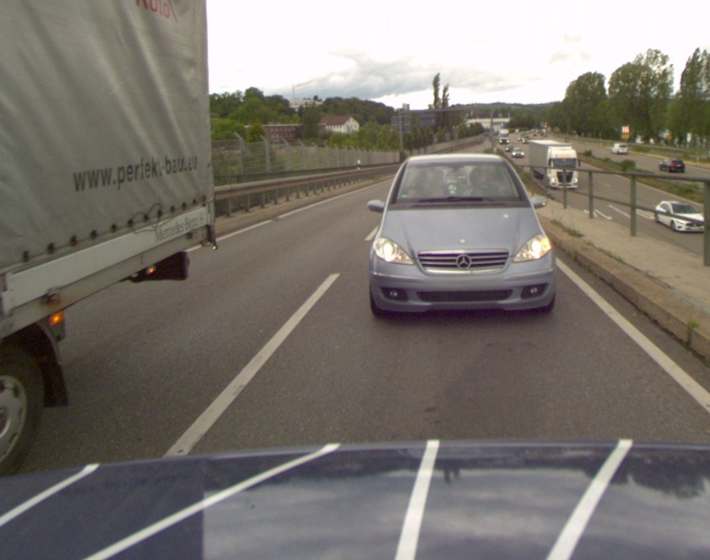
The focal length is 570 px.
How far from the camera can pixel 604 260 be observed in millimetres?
7452

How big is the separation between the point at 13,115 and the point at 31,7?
551mm

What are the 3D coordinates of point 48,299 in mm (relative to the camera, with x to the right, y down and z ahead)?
(-1479, 48, 3144)

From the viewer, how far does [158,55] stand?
3.95 m

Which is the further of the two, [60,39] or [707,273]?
[707,273]

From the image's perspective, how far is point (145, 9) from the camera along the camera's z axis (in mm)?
3633

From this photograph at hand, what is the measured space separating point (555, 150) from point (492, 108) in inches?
645

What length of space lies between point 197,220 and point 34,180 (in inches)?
75.8

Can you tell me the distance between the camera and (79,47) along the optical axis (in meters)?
3.10

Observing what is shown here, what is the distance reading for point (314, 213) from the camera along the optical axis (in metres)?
17.5

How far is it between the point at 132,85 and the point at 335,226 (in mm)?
10512

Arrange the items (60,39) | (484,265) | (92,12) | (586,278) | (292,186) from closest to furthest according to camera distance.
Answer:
(60,39)
(92,12)
(484,265)
(586,278)
(292,186)

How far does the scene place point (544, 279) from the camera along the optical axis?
501 centimetres

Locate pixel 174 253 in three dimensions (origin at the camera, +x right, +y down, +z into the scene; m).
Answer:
(-1.27, -0.24, 4.40)

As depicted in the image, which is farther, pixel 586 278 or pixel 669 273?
pixel 586 278

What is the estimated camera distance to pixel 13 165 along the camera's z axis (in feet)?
8.91

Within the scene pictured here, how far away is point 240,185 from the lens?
1700 centimetres

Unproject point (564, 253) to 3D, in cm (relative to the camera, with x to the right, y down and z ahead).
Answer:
(321, -41, 835)

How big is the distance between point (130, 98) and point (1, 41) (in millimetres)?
1099

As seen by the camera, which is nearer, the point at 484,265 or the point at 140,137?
the point at 140,137

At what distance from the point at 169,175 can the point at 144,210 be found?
43 cm

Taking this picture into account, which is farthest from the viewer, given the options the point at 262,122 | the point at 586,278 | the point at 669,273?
the point at 262,122

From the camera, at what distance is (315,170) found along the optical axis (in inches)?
1007
